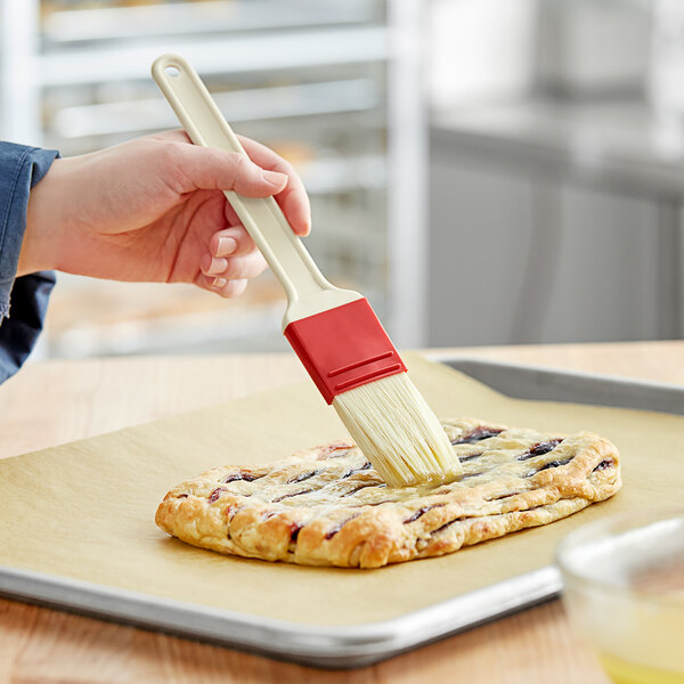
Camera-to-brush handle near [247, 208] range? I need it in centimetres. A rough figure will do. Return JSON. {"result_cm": 80}
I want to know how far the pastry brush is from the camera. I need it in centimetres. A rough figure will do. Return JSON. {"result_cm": 74}
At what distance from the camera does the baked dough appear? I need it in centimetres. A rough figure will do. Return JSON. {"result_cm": 67}
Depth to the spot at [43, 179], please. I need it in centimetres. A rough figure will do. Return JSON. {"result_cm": 83}
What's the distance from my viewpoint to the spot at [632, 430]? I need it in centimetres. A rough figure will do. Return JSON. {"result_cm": 86}
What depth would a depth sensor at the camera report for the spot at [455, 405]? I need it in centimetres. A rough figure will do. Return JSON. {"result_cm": 93}
